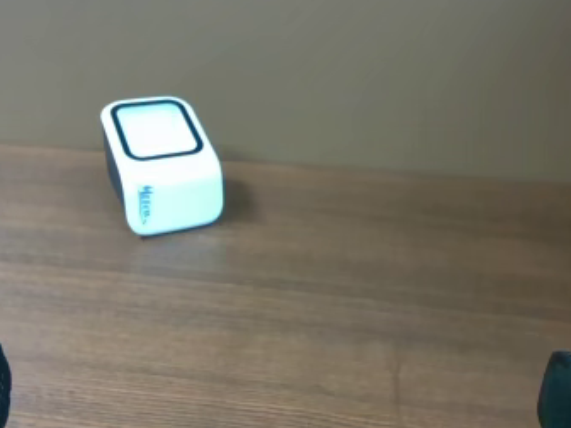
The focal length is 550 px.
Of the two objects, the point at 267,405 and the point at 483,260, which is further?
the point at 483,260

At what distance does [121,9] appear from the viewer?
1.818 ft

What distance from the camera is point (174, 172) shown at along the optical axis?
0.471m

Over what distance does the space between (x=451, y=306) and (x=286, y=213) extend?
7.12 inches

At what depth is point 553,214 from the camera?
56.0 cm

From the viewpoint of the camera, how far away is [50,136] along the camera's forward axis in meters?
0.634

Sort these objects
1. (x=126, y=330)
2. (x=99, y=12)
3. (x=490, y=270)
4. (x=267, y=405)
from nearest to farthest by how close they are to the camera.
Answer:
1. (x=267, y=405)
2. (x=126, y=330)
3. (x=490, y=270)
4. (x=99, y=12)

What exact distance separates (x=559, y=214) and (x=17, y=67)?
0.597m

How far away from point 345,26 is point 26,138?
0.390 meters

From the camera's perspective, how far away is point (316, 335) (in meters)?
0.385

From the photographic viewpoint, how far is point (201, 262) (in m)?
0.453

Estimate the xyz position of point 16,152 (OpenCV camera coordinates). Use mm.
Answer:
(-308, -71, 620)

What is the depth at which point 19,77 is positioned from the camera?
59.9cm

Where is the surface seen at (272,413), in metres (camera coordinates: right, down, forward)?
(-0.007, 0.114, 0.325)

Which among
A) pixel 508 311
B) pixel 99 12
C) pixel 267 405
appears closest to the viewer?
pixel 267 405

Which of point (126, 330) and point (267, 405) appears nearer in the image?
point (267, 405)

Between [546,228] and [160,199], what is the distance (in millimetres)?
364

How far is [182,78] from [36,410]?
37.6 cm

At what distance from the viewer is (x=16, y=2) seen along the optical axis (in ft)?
1.827

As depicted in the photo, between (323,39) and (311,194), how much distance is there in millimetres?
159

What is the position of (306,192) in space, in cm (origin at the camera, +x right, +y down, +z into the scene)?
(2.2, -2.2, 57.1)

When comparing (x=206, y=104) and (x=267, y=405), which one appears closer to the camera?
(x=267, y=405)

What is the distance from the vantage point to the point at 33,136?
0.635 m
